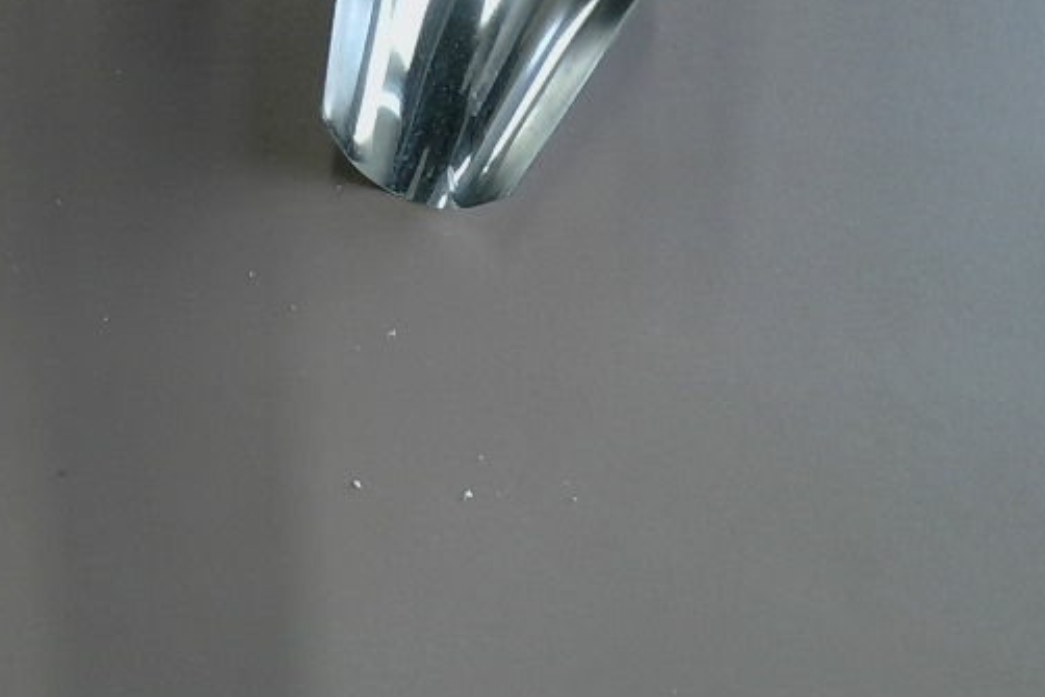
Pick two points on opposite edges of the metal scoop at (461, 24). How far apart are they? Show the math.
True span ≈ 8.7 cm
Edges: (335, 6), (605, 45)
Span in the image = √((605 − 335)² + (45 − 6)²) = 273 px
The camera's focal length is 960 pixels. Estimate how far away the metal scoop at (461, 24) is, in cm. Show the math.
Depth = focal length × true span ÷ span in the image = 960 × 8.7 ÷ 273 = 30.6 cm
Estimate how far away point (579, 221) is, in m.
0.333
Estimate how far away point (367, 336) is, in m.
0.338
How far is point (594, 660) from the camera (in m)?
0.344
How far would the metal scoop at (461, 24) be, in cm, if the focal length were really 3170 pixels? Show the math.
Depth = focal length × true span ÷ span in the image = 3170 × 8.7 ÷ 273 = 101.0 cm
